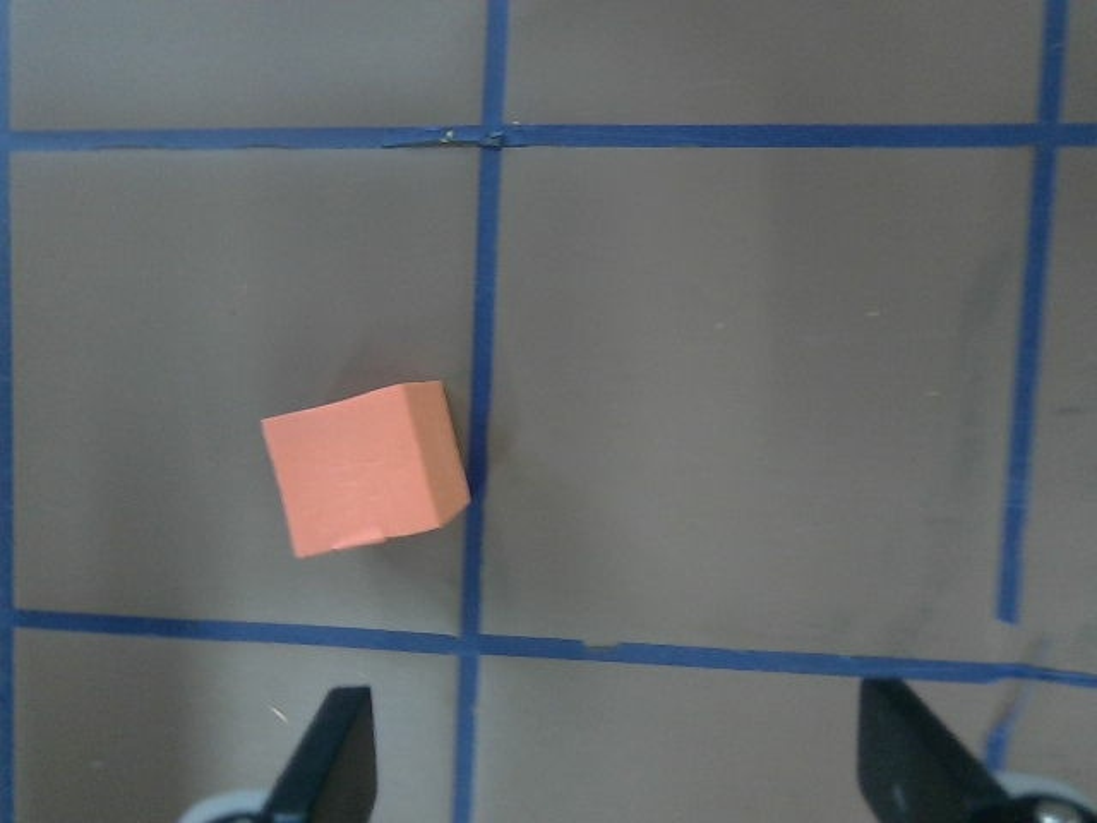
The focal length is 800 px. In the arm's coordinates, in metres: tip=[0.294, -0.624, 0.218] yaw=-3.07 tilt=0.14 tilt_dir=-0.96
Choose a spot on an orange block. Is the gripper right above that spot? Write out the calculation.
Orange block: pixel (367, 463)
Going straight down, the gripper lands at: (615, 543)
Error right in the image: about -0.097 m
Error up in the image: about 0.043 m
Image right, in the arm's axes = (cos(yaw), sin(yaw)) = (cos(-3.07), sin(-3.07)) = (-0.997, -0.072)
Image up, in the arm's axes = (-sin(yaw), cos(yaw)) = (0.072, -0.997)
Move = error right * image right + error up * image up = -0.097 * (-0.997, -0.072) + 0.043 * (0.072, -0.997) = (0.100, -0.036) m
New position = tip + move = (0.294, -0.624) + (0.100, -0.036) = (0.394, -0.660) m
Distance to move = sqrt(0.100^2 + (-0.036)^2) = 0.106 m
Lined up (within 0.02 m)? 0.106 >= 0.02, so no
